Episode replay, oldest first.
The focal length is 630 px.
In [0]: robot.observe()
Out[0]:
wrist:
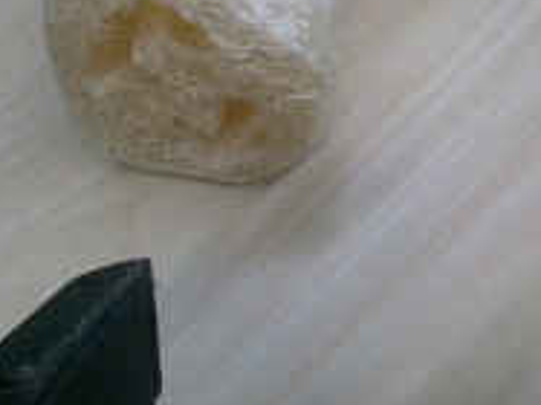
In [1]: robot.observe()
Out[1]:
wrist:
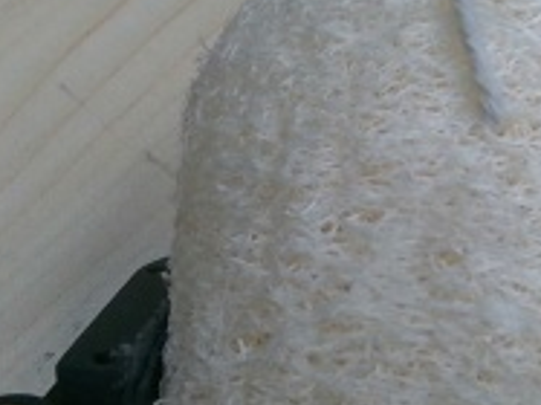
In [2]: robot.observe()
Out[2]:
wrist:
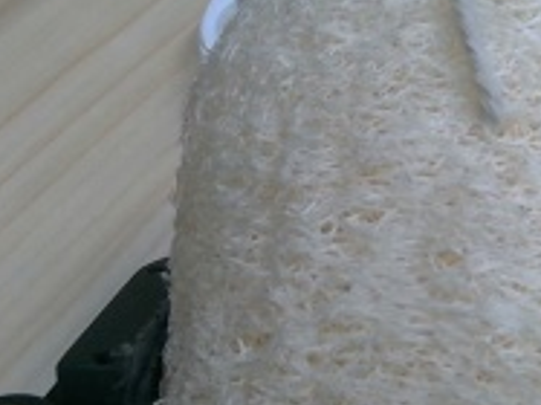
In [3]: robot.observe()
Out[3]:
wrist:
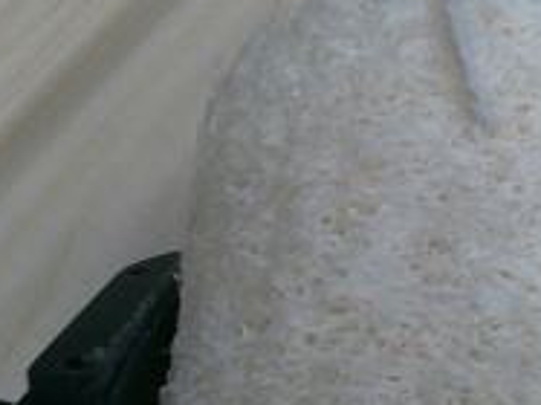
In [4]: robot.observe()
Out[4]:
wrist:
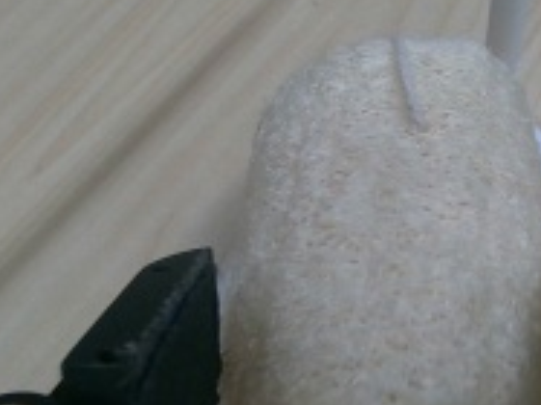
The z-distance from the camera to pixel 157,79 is 216 millimetres.
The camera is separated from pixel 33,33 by 236 millimetres.
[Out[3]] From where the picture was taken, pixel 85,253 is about 137 millimetres away.
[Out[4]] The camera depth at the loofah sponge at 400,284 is 100 millimetres.
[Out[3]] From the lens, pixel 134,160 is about 145 millimetres away.
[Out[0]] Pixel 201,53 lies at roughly 127 millimetres from the camera.
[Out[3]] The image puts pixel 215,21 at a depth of 158 millimetres.
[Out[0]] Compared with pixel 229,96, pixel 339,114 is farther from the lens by 36 millimetres.
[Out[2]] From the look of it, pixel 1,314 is 167 millimetres from the camera.
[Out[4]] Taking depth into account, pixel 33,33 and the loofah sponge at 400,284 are 185 millimetres apart.
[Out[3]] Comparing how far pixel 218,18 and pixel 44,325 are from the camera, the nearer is pixel 44,325.
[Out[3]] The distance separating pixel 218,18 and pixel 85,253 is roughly 65 millimetres.
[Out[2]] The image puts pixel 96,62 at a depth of 204 millimetres.
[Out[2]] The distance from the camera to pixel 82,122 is 193 millimetres.
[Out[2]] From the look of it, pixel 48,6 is 215 millimetres from the camera.
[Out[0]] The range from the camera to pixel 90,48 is 133 millimetres.
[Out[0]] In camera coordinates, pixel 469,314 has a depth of 140 millimetres.
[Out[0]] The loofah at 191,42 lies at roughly 125 millimetres from the camera.
